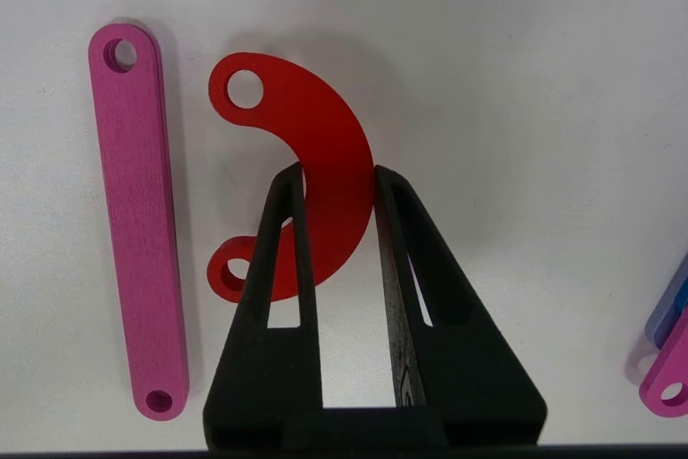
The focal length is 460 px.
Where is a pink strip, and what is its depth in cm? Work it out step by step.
Pixel: (137, 218)
Endpoints: (121, 23), (161, 420)
Span in pixels = √((161 − 121)² + (420 − 23)²) = 399 px
Real span ≈ 12.8 cm
Distance from the camera = focal length × real span ÷ span in pixels = 460 × 12.8 ÷ 399 = 14.8 cm
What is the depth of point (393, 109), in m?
0.14
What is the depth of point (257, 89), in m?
0.13
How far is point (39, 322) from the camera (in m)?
0.16
